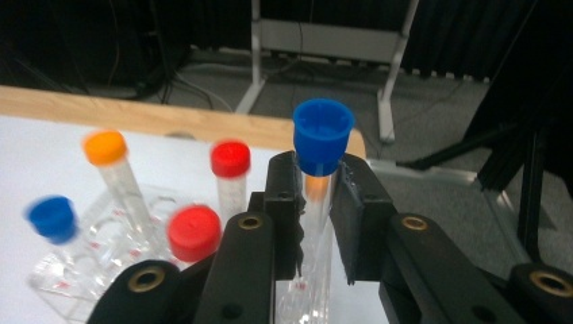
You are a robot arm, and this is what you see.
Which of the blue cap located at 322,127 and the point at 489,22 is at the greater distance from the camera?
point at 489,22
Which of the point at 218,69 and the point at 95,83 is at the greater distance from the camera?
point at 218,69
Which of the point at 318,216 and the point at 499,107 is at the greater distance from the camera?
point at 499,107
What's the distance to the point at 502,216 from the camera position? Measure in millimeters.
1082
